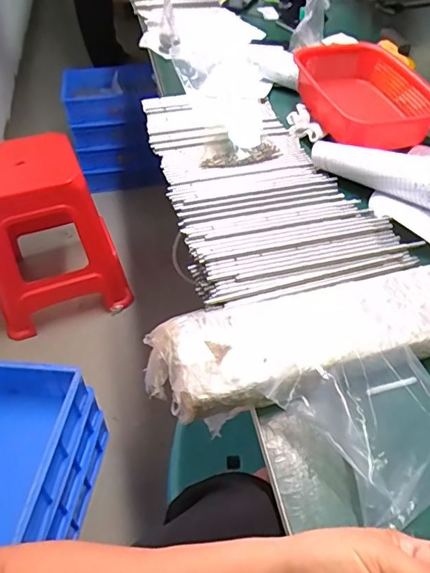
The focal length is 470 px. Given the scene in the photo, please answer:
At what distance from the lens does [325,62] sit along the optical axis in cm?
97.7

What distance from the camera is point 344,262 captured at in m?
0.576

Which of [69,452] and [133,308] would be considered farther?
[133,308]

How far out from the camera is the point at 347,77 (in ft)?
3.255

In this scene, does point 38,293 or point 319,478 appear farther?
point 38,293

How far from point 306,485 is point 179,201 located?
0.446 meters

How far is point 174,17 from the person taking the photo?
1.227m

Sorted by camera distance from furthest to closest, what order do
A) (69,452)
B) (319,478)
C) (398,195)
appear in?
(69,452) > (398,195) > (319,478)

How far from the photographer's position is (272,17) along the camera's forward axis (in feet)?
4.614

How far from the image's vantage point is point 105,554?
316 mm

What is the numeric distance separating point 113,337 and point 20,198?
21.17 inches

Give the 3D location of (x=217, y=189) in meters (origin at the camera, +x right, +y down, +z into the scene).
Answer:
(0.005, -0.156, 0.749)

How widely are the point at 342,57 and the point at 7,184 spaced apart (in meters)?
0.859

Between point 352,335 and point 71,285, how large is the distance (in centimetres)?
108.5

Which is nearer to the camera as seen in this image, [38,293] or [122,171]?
[38,293]

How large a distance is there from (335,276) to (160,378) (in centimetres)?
24.1

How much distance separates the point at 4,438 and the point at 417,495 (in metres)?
0.912

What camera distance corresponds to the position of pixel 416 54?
62.37 inches

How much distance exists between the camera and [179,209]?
0.704 meters

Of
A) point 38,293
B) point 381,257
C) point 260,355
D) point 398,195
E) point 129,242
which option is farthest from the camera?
point 129,242

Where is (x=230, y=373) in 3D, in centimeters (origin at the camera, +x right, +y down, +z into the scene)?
(1.6, 8.6, 46.1)

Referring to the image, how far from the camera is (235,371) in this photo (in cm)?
46.2

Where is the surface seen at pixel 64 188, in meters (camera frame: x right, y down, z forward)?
(-0.396, -0.258, 1.241)
